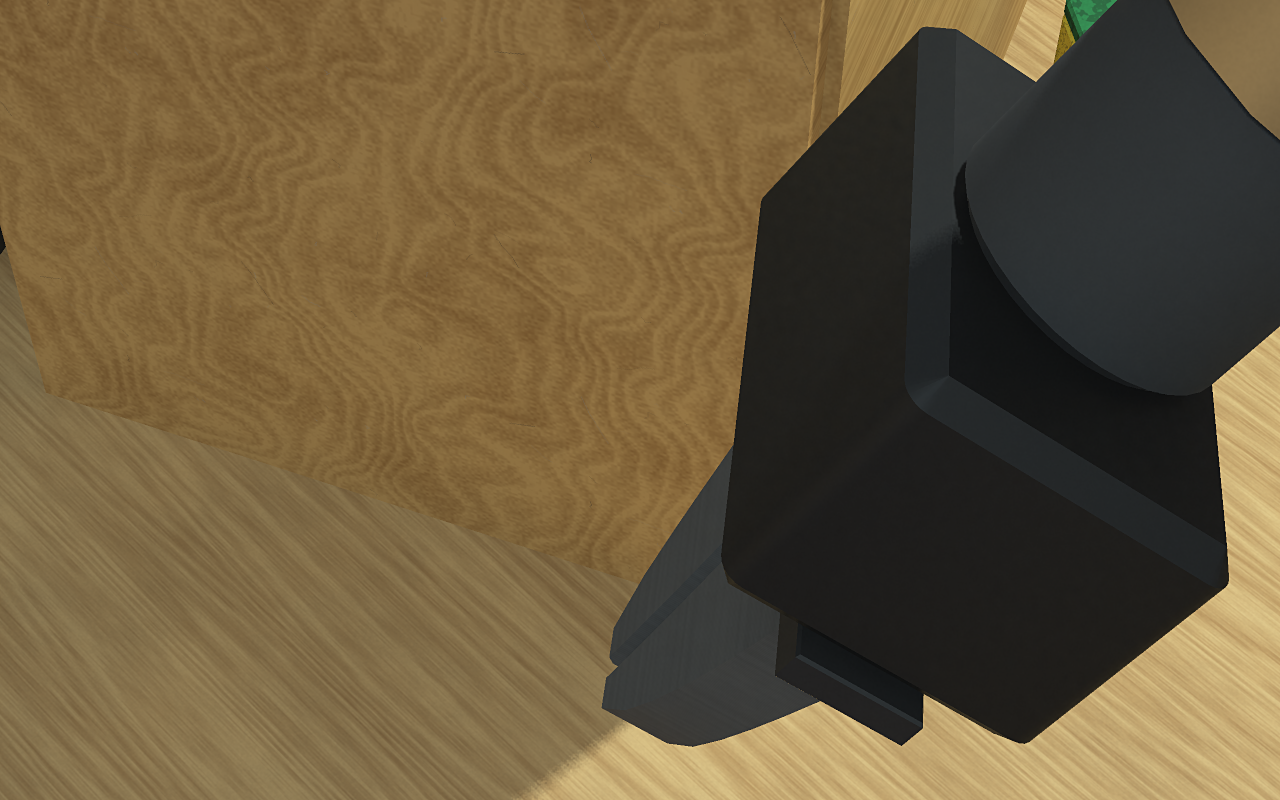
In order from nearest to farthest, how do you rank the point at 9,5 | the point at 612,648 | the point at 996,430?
the point at 996,430 → the point at 612,648 → the point at 9,5

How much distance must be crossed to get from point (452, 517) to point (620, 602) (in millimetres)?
51

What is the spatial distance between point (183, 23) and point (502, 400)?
0.125 metres

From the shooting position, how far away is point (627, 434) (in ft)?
2.094

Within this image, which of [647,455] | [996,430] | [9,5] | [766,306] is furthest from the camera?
[647,455]

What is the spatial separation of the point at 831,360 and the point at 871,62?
0.195 m

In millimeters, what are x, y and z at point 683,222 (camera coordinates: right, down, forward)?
(9, -38, 569)

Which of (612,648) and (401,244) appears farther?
(401,244)

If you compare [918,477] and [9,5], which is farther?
[9,5]

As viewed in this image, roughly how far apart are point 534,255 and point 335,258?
0.184ft

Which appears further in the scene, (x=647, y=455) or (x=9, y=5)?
(x=647, y=455)

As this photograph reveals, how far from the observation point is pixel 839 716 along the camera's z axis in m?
0.666

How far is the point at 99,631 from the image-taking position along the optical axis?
677 mm

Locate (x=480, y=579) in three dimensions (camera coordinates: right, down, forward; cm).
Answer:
(-4.1, 4.7, 68.9)

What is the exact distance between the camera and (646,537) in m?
0.670

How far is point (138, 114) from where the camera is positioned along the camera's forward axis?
610 millimetres

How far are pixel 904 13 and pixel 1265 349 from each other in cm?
20.5

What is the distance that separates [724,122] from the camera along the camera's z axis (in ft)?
1.772

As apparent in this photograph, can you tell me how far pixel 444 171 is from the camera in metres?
0.586

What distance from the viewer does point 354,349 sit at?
2.140 feet

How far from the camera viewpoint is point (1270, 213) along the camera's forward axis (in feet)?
1.150

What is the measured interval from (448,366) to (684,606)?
215 mm

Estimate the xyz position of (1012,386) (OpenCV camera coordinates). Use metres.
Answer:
(0.051, -0.002, 0.360)
